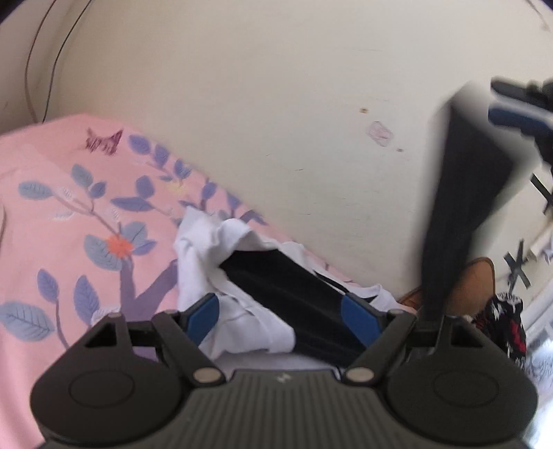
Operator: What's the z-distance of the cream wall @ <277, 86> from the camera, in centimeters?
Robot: 29.1 centimeters.
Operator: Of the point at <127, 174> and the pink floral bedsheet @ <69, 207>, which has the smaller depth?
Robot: The pink floral bedsheet @ <69, 207>.
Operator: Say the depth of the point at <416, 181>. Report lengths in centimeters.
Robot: 33.9 centimeters.
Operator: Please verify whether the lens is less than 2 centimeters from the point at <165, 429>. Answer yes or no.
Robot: No.
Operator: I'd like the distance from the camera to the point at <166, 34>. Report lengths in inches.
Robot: 9.9 inches.
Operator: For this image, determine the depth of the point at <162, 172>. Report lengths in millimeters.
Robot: 323 millimeters.
